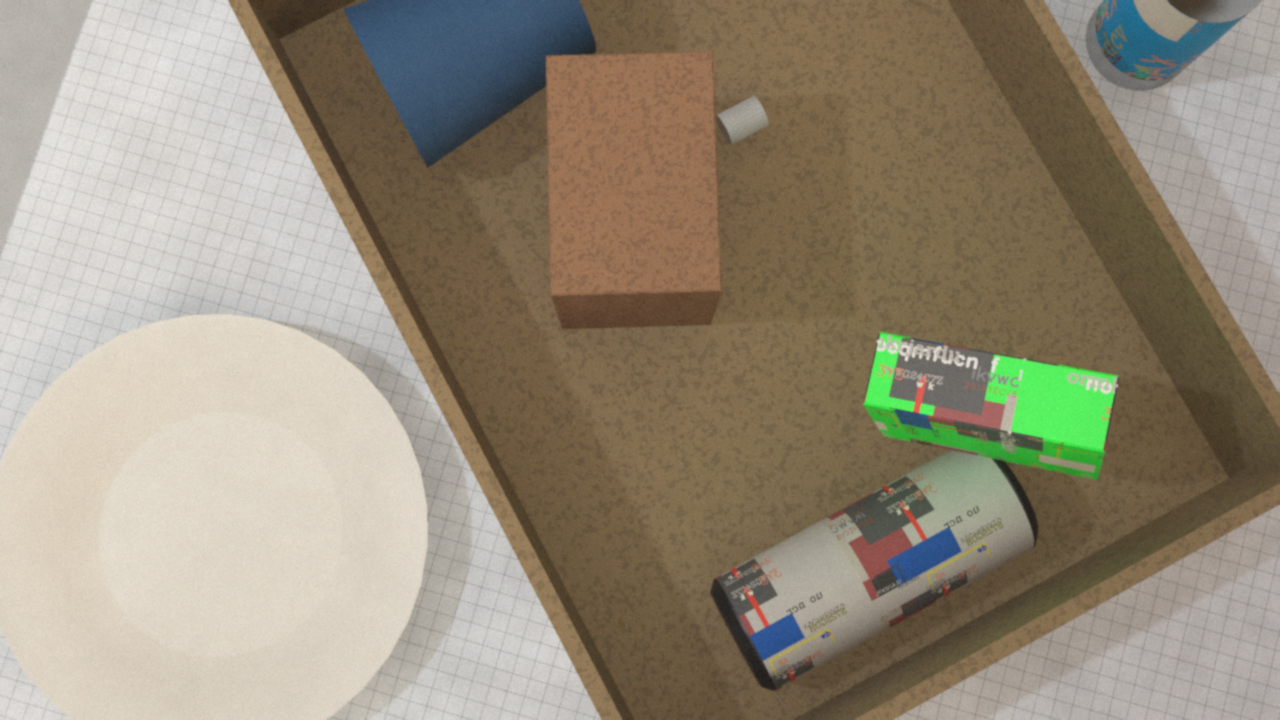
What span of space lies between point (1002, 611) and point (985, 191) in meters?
0.191

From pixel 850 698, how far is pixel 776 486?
0.321 feet

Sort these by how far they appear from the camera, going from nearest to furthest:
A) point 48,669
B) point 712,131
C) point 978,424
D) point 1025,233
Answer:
point 978,424 → point 712,131 → point 48,669 → point 1025,233

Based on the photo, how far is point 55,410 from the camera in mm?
617

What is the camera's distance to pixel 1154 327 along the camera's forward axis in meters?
0.627

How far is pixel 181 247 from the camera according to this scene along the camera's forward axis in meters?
0.649

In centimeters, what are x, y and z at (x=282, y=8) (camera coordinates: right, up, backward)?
(-16.1, 15.8, -63.2)

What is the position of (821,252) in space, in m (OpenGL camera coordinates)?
(0.083, 0.049, -0.646)

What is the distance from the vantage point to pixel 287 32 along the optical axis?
0.656 meters

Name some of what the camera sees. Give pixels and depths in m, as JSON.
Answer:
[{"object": "cap", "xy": [742, 120], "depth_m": 0.639}, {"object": "can", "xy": [874, 564], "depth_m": 0.575}]

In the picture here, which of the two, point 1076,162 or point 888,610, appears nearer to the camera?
point 888,610

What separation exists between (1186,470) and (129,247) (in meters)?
0.492

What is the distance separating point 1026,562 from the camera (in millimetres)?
628

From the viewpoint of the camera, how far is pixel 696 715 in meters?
0.619

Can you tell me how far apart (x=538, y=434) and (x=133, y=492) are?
0.183 meters

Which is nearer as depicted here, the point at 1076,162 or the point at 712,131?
the point at 712,131

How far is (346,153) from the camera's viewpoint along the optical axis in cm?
65.2

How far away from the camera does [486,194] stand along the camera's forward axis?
0.649 metres
